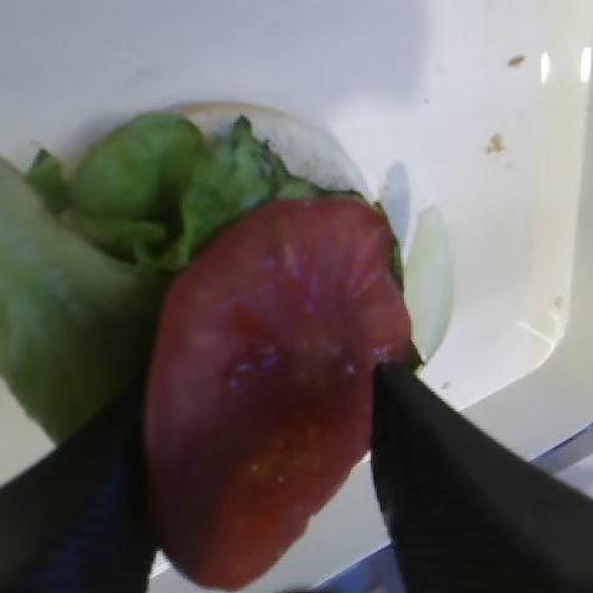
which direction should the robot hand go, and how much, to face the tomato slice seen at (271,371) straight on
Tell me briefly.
Move 0.1 cm left and 1.7 cm up to align with the tomato slice seen at (271,371).
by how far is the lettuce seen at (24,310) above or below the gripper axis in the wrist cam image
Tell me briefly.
Target offset 2.7 cm up.
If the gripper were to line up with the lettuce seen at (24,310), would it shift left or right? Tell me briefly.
Hmm, left.
